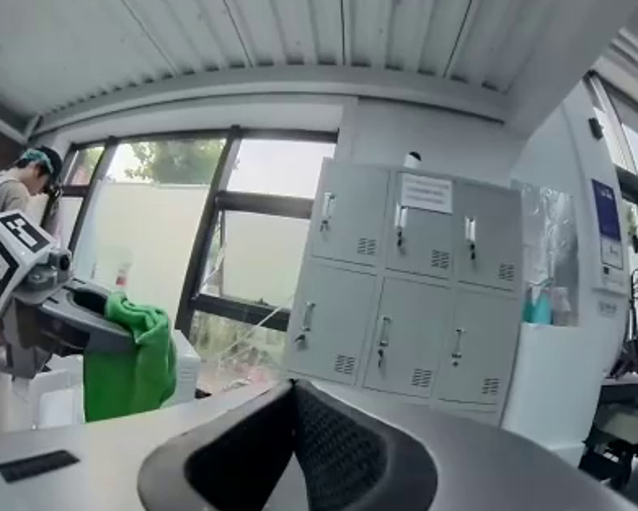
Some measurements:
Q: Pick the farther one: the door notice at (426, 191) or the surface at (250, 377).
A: The surface at (250, 377).
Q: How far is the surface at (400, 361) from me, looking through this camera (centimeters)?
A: Around 85.3 centimeters.
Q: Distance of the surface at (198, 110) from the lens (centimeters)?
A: Around 181.2 centimeters.
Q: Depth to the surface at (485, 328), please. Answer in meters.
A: Around 0.848 meters.
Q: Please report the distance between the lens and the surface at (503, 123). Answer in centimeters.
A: Around 150.0 centimeters.
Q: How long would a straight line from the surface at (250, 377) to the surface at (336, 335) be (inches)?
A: Around 40.5 inches.
